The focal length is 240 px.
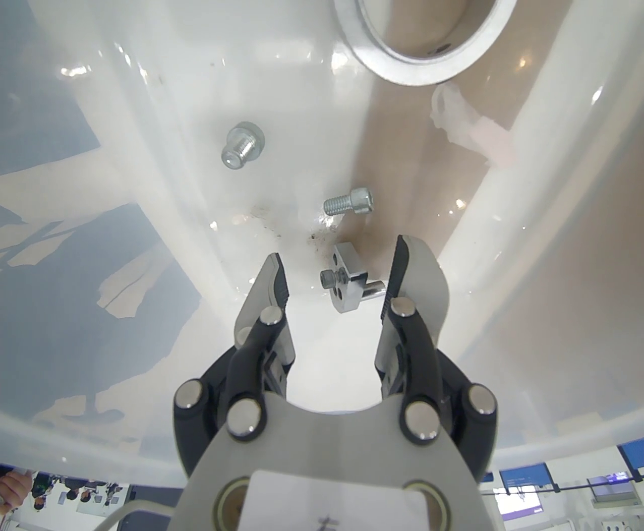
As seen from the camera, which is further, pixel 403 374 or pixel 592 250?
pixel 592 250

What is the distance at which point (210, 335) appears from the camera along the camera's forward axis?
0.200 metres

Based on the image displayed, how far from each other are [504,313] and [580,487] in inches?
186.33

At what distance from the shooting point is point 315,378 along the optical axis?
297 mm

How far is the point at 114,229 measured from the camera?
11.8cm

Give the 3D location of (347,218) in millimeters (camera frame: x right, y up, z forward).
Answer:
(15, 24, 122)

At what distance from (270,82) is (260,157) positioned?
27 mm

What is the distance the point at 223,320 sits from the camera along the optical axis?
7.29 inches

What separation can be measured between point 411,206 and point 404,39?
0.067 m

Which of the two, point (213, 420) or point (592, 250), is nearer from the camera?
point (213, 420)

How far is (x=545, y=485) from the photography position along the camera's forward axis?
2835 millimetres

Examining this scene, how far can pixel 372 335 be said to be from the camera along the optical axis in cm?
21.8

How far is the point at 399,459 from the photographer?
0.053 metres

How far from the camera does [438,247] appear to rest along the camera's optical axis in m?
0.141

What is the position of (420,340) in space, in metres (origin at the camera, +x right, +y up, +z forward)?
(0.032, -0.023, 0.075)

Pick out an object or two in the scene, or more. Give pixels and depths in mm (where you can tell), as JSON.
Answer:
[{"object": "white plastic scrap", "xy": [467, 125], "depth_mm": 90}, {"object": "clear plastic bin", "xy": [150, 211]}, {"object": "large metal ring", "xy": [414, 54]}]

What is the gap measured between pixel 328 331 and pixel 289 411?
14.8 centimetres

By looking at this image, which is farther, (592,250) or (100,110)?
(592,250)
